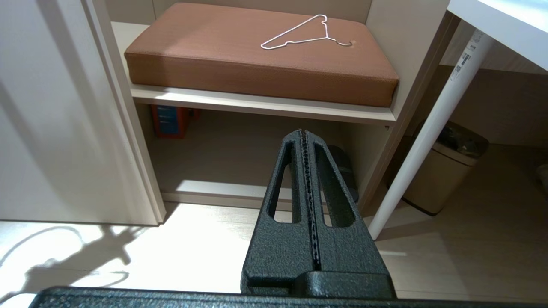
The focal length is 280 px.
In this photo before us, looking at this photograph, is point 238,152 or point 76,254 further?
point 238,152

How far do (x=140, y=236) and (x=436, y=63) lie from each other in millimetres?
917

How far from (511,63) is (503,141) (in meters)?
0.45

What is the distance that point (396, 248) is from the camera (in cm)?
88.2

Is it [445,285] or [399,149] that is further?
[399,149]

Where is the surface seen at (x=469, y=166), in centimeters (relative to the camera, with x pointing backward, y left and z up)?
(-80.5, -57.4, -3.1)

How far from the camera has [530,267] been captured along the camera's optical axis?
0.87 m

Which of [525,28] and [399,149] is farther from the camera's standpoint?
[399,149]

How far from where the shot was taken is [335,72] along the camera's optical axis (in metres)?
0.67

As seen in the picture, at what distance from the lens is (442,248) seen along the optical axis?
2.922 ft

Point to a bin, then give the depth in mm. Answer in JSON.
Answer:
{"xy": [445, 171], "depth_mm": 855}

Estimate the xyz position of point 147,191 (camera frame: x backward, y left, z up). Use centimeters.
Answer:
(-77.1, 35.9, -10.1)

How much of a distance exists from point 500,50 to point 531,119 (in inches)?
18.17

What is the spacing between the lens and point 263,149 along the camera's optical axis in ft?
3.58

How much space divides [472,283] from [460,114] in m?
0.75

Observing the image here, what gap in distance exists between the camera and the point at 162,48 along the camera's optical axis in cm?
66.7

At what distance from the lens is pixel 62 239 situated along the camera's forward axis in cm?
80.8

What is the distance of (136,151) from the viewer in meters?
0.68
